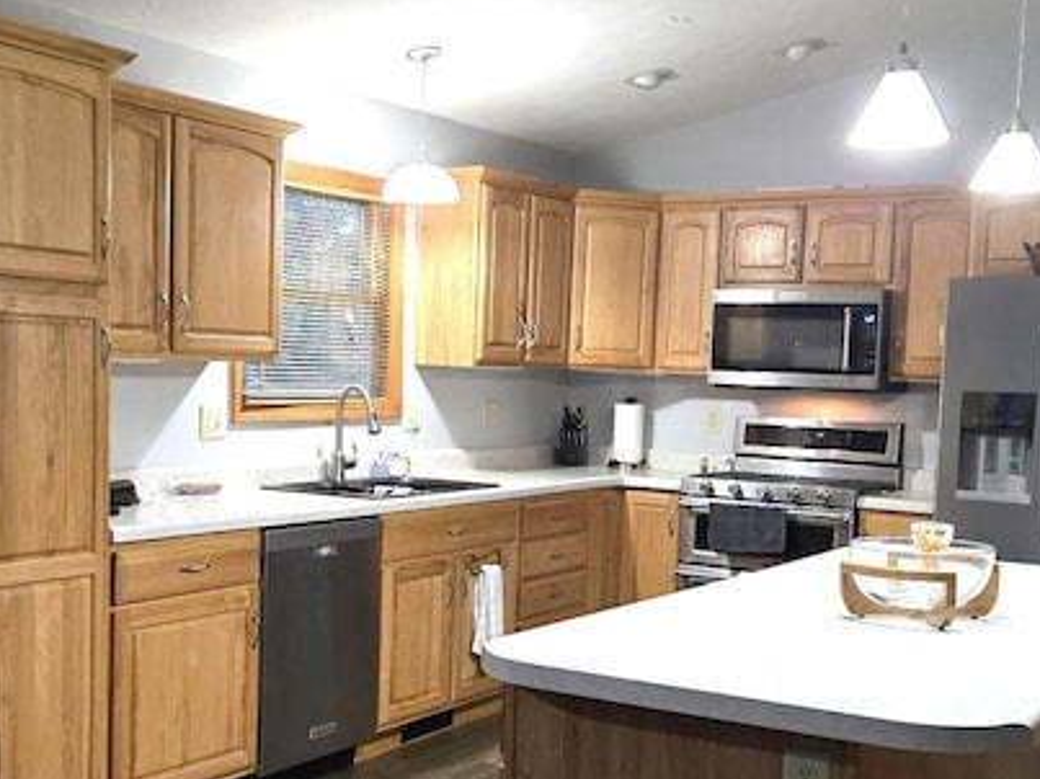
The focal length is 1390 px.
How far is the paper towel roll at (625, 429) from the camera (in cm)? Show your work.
Edge pixels: (627, 399), (627, 468)
Physical size ≈ 32.6 cm
Size in the image = 468 - 399 = 69 px
Distance = focal length * physical size / size in the image = 1390 * 32.6 / 69 = 656.7 cm
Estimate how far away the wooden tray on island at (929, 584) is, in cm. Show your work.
Edge pixels: (839, 582), (999, 582)
Physical size ≈ 30.8 cm
Size in the image = 999 - 839 = 160 px
Distance = focal length * physical size / size in the image = 1390 * 30.8 / 160 = 267.6 cm
